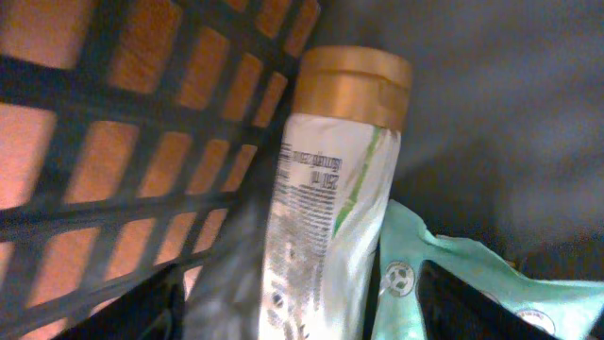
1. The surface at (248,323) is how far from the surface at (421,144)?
147 mm
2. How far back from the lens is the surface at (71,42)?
67 mm
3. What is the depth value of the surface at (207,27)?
96 mm
